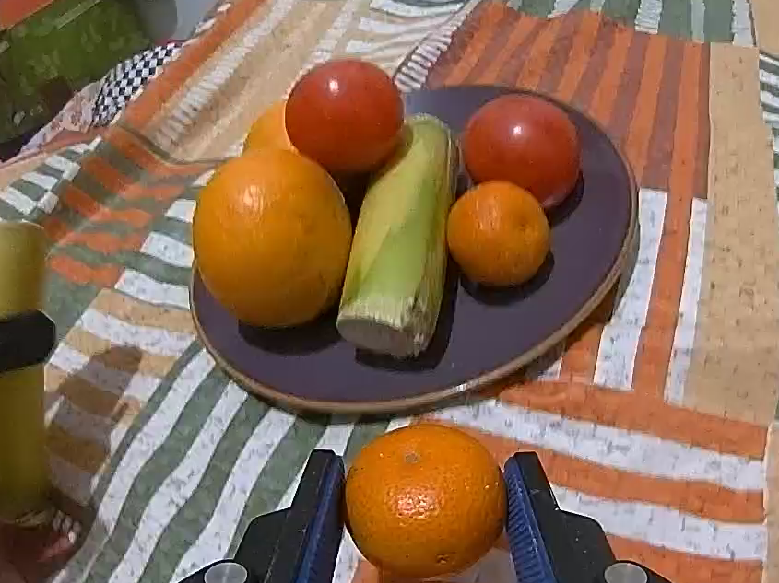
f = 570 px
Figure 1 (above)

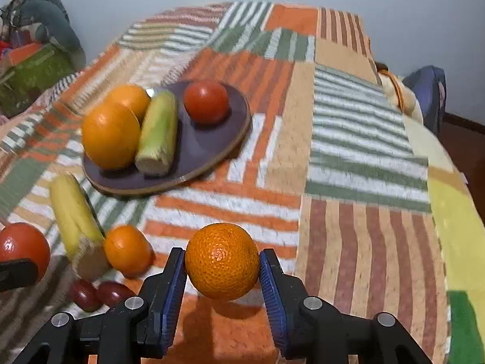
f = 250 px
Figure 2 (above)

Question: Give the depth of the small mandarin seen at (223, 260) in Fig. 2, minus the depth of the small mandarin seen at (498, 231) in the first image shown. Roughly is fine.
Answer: -9 cm

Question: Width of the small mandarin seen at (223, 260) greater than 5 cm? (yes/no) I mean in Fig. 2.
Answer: No

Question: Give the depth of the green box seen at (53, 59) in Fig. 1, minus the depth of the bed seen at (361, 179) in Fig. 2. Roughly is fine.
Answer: 92 cm

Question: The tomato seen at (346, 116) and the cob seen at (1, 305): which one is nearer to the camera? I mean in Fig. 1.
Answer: The cob

